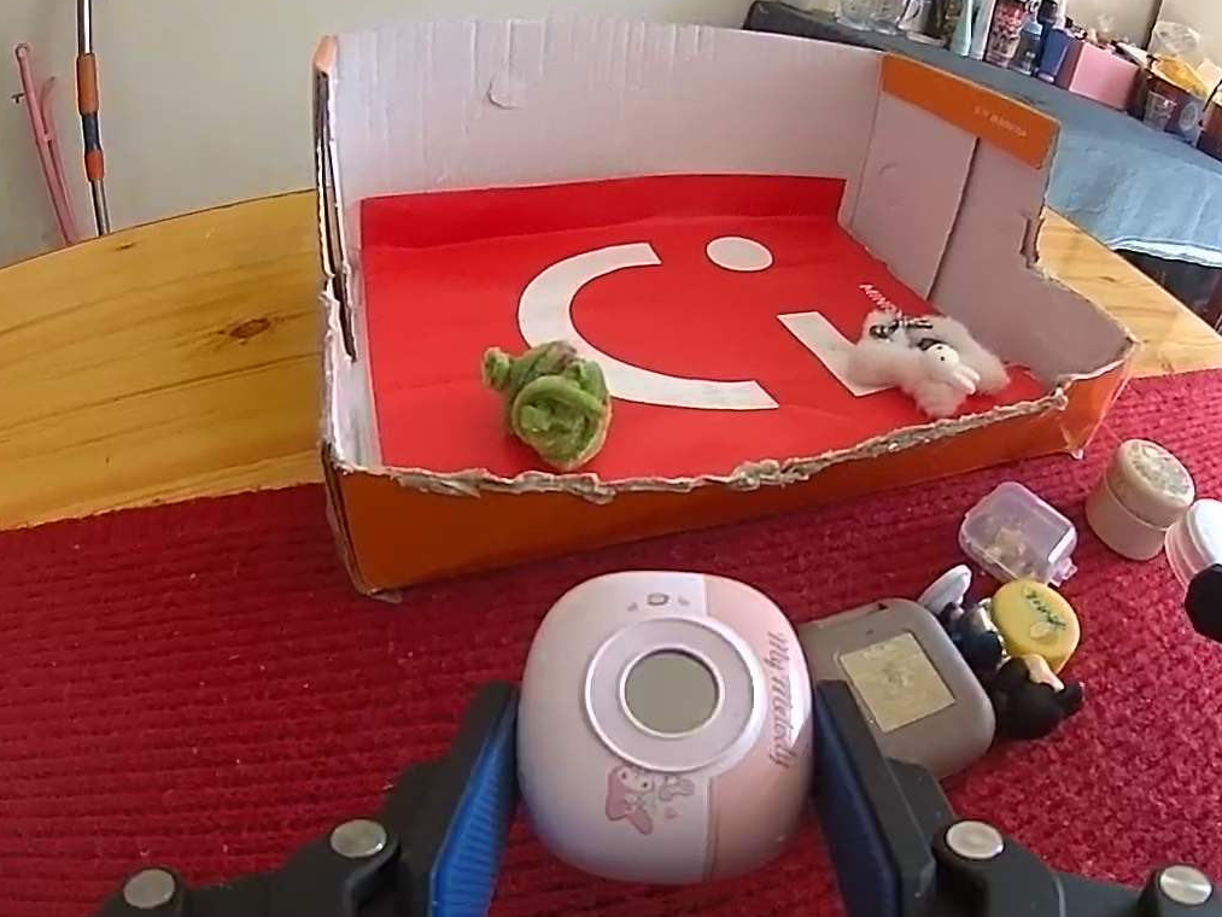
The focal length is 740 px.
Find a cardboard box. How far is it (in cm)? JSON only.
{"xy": [935, 162], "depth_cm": 31.8}
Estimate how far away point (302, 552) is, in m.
0.19
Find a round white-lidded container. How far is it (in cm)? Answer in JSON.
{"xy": [1142, 495], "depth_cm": 21.7}
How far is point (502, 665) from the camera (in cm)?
17.5
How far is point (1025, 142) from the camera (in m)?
0.26
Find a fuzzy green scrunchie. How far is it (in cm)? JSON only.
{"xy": [553, 391], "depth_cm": 19.9}
